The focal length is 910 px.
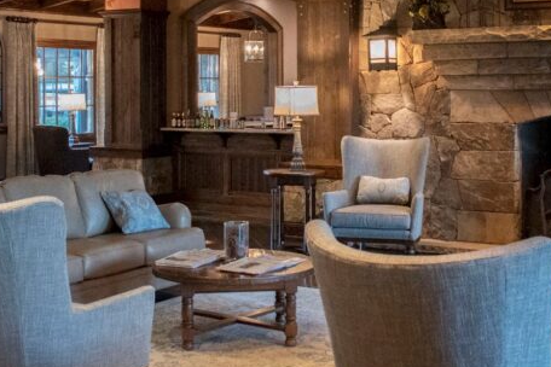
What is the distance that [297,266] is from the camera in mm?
5055

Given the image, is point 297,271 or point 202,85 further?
point 202,85

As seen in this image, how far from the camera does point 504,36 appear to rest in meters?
7.50

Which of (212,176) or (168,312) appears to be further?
(212,176)

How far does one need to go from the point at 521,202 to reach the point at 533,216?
20 centimetres

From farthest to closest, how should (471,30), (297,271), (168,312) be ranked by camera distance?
1. (471,30)
2. (168,312)
3. (297,271)

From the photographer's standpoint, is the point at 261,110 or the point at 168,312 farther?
the point at 261,110

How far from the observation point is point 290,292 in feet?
16.5

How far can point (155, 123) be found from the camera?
10468 mm

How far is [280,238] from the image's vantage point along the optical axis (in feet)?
27.7

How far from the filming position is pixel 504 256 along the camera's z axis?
2.33 m

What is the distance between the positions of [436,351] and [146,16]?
8.44 m

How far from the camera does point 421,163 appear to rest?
24.5ft

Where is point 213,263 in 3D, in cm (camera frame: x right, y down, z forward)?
(-34, 44, 510)

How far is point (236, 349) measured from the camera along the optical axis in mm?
5033

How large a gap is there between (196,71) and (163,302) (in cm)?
496

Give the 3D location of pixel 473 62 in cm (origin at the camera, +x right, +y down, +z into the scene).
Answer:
(173, -106, 788)

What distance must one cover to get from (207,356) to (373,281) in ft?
8.62

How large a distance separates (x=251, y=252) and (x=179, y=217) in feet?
3.78

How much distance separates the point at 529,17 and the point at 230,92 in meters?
10.1

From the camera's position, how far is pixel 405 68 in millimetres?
8403

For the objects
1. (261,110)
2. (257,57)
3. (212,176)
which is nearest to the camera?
(212,176)

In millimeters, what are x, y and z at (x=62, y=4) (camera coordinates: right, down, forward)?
(-3292, -2769, 13912)
